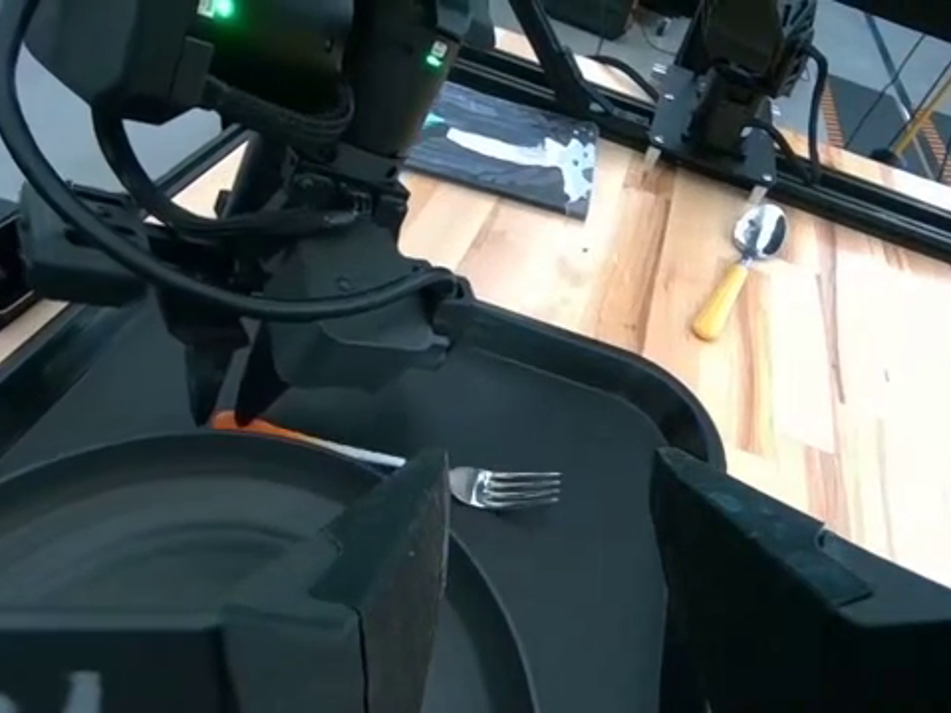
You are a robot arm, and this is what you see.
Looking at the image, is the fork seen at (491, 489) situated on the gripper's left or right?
left
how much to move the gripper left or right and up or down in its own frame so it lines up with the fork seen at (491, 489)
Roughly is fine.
0.01 metres left; 0.12 metres down
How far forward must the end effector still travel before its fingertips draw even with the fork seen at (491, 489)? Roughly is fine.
roughly 0.19 metres
